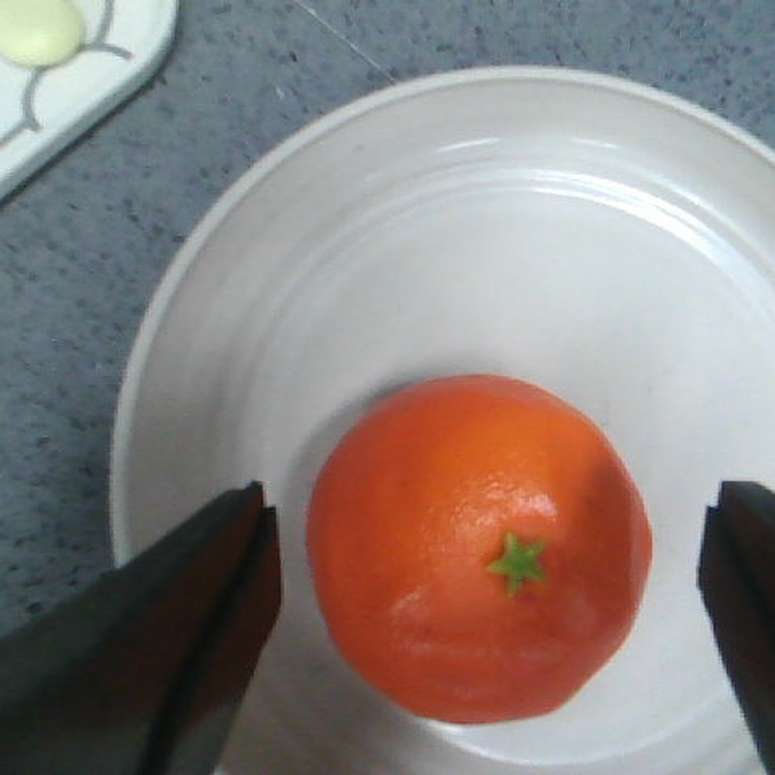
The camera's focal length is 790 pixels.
- Looking at the orange, how wide is it?
- 66 millimeters.
- The plate located at [572, 233] is how far from the orange located at [481, 541]?
- 106 millimeters.
- Along the viewing direction, how far away is the plate located at [572, 233]?
- 219 millimeters.
